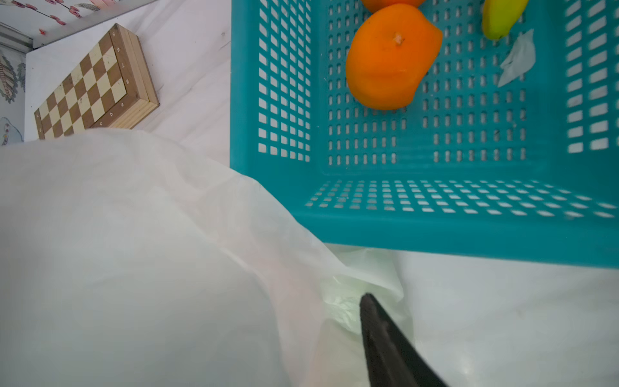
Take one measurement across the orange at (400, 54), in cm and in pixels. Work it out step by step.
Real size: about 6.5 cm
Opposite edges: (352, 42), (433, 63)
Size in pixels = sqrt((433 - 352)^2 + (63 - 42)^2) = 84 px
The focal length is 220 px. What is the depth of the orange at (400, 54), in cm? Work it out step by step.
Distance = focal length * real size / size in pixels = 220 * 6.5 / 84 = 17.0 cm
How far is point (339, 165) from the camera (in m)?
0.229
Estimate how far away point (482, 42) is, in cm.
19.0
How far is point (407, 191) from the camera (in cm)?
16.5
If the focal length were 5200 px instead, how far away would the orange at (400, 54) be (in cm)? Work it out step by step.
Distance = focal length * real size / size in pixels = 5200 * 6.5 / 84 = 402.4 cm
